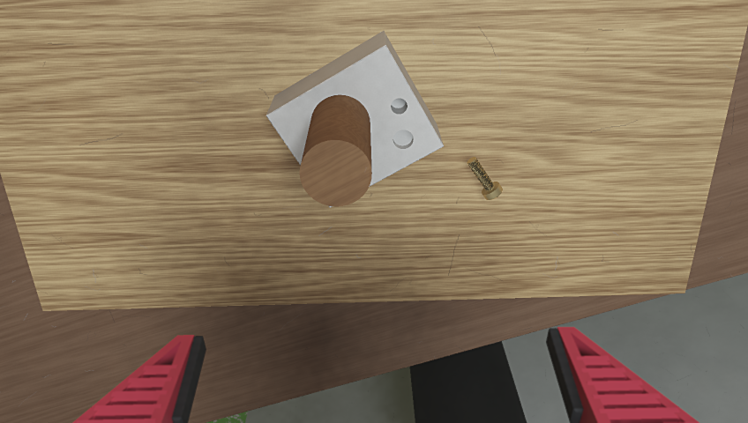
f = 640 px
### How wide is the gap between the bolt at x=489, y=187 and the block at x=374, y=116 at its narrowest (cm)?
2.7cm

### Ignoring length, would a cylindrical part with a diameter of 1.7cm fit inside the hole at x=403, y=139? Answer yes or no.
No

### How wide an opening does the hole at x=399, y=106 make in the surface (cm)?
0.8cm

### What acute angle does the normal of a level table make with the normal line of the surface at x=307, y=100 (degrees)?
0 deg

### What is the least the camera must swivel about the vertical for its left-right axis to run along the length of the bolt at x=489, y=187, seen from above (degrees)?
55 deg

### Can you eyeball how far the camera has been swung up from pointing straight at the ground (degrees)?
27 deg

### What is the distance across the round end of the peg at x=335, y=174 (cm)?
2.9cm

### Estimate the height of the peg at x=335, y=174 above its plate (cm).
6.3cm

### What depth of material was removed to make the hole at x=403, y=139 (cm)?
0.5cm

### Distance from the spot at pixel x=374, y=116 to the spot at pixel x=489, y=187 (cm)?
8.7cm

